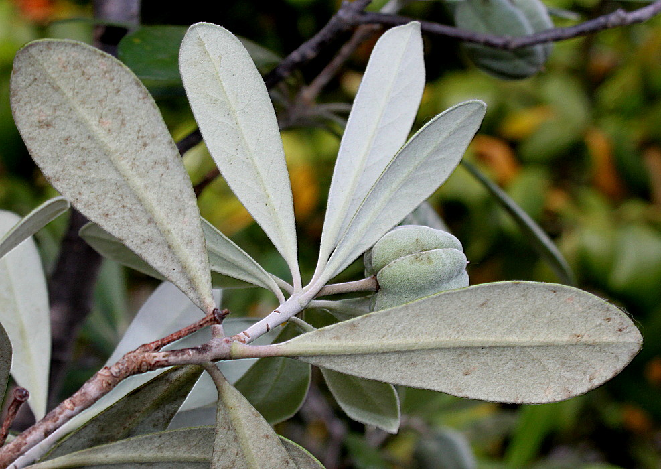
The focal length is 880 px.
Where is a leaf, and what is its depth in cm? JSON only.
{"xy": [481, 342], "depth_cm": 14.7}
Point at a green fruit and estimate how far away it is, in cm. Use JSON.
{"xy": [420, 277], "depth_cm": 16.3}
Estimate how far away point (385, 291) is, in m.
0.166
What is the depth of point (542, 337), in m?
0.146
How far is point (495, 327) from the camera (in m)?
0.147
